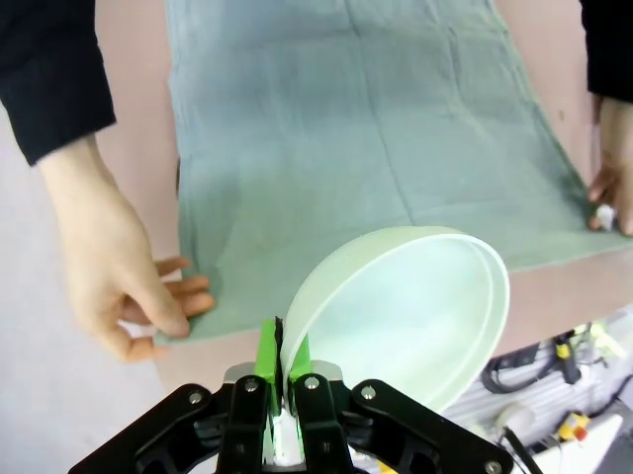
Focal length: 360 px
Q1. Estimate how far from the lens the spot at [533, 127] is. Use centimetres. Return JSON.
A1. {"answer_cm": 38.7}

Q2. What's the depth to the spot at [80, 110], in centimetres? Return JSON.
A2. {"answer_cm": 19.0}

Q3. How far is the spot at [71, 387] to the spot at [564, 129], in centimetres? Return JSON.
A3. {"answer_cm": 212.9}

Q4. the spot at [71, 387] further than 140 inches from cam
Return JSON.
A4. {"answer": false}

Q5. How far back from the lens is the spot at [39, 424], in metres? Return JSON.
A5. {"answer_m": 1.548}

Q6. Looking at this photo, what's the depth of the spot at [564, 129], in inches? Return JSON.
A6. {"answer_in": 15.6}

